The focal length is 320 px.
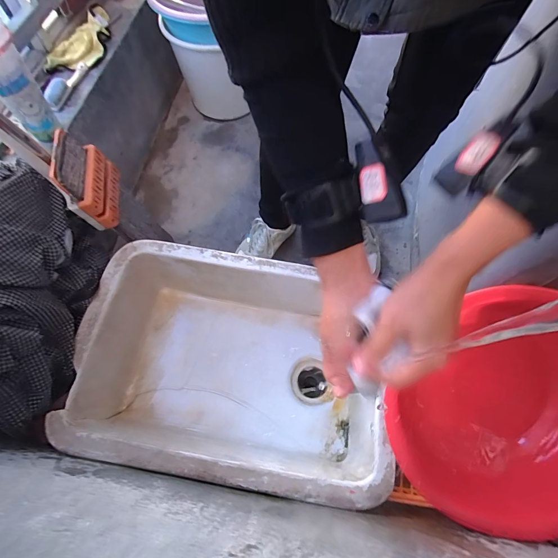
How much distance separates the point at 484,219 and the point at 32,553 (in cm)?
39.5

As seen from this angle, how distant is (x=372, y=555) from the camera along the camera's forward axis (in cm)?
31.4

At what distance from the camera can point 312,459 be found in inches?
25.68

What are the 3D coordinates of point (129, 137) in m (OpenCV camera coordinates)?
(-0.423, -0.399, 0.903)

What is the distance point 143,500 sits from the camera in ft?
1.181

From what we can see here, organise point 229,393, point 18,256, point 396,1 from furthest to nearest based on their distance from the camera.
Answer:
point 229,393 > point 18,256 > point 396,1

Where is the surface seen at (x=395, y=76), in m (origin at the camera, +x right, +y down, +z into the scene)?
(0.188, -0.328, 0.518)

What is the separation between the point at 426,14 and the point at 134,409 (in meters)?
0.817

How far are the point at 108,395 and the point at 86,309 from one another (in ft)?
0.589

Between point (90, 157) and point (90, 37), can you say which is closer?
point (90, 157)

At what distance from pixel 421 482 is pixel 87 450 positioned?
531 millimetres

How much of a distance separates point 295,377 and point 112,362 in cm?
38.6

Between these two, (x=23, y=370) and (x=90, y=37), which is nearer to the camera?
(x=23, y=370)

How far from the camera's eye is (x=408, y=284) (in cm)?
27.3

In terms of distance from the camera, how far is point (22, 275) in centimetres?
47.5

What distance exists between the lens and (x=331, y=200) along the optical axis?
276 mm

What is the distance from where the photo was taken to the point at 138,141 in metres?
0.939

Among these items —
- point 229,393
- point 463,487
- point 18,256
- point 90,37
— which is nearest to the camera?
point 18,256

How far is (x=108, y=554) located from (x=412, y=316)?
284 mm

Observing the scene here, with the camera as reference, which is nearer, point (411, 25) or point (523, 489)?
point (411, 25)

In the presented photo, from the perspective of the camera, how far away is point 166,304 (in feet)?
2.509

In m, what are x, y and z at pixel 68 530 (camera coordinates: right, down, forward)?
(-0.167, 0.199, 0.253)

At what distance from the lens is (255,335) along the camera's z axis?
0.776 metres
